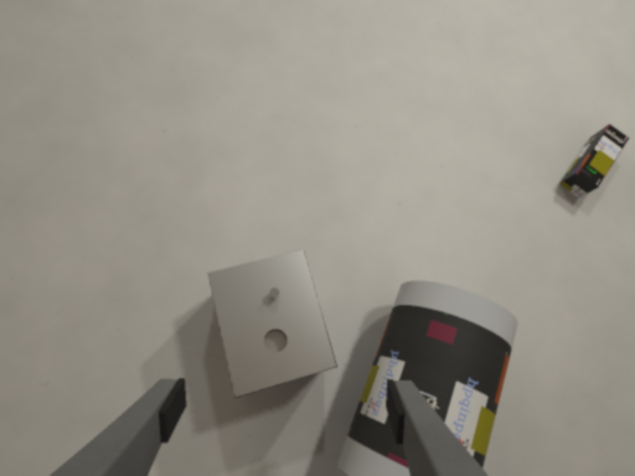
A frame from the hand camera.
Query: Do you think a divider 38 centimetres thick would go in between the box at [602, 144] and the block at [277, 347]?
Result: no
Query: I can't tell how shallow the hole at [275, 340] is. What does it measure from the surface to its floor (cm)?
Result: 1
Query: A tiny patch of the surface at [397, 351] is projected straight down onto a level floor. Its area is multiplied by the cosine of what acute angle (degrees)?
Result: 59
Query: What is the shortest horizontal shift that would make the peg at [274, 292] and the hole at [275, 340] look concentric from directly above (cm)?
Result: 2
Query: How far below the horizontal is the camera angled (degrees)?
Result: 71
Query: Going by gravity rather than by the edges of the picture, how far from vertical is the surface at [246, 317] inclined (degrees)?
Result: 90
